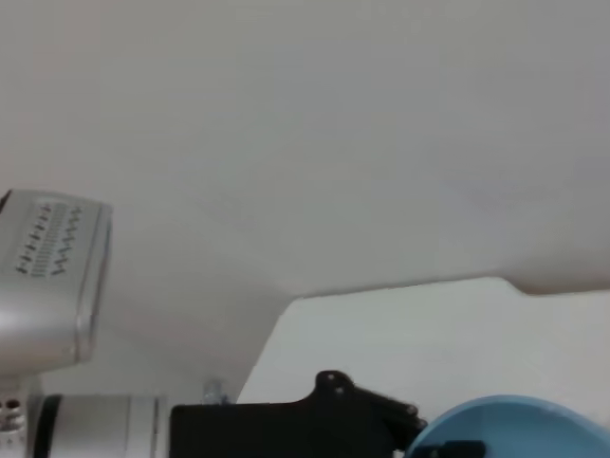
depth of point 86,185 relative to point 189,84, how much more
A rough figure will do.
25 centimeters
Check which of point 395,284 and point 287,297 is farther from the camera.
Point 287,297
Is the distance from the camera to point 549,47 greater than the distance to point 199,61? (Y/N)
N
